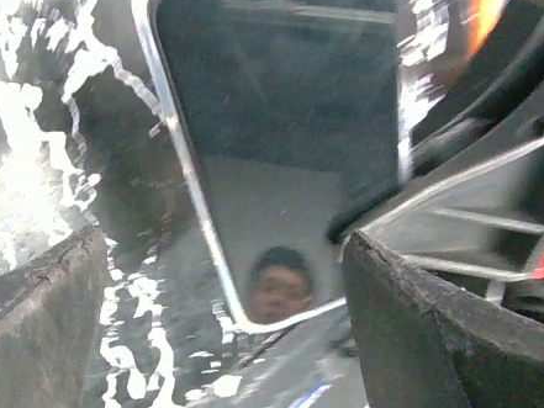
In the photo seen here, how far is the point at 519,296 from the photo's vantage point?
35.0 cm

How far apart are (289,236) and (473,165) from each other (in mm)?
69

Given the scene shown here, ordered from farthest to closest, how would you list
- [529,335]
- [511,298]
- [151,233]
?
1. [511,298]
2. [151,233]
3. [529,335]

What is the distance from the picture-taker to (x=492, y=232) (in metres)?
0.217

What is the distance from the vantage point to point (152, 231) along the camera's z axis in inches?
9.69

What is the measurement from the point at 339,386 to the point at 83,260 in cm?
32.5

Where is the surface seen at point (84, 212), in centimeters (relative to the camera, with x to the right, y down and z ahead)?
(-7.8, 0.4, 21.8)

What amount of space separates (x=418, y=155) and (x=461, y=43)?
0.829ft

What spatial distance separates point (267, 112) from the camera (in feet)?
0.521

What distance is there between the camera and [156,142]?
0.771 ft

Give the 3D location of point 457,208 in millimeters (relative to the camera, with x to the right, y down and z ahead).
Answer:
(68, 2, 203)

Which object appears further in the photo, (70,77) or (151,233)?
(151,233)

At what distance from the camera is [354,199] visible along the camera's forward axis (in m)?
0.192

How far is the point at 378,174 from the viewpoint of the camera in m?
0.189

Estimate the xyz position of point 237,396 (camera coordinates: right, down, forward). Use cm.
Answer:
(-2.1, 11.5, 32.4)

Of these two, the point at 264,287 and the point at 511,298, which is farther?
the point at 511,298

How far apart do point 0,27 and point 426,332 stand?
16.8 centimetres

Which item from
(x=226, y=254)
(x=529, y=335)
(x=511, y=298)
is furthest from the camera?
(x=511, y=298)

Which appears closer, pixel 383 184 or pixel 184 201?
pixel 383 184

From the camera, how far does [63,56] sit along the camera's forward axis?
194 millimetres

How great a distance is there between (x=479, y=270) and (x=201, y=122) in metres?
0.129

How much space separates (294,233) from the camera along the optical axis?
0.192 meters

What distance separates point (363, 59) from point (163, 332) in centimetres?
17.1
